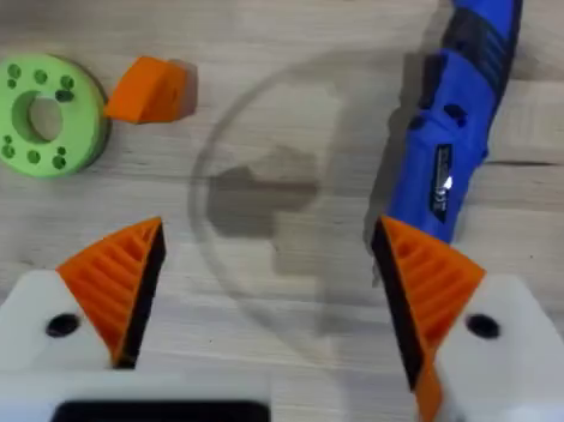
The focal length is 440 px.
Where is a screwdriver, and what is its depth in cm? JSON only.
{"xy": [459, 132], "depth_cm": 28.1}
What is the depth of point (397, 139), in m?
0.323
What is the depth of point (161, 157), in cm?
33.6
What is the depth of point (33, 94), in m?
0.317
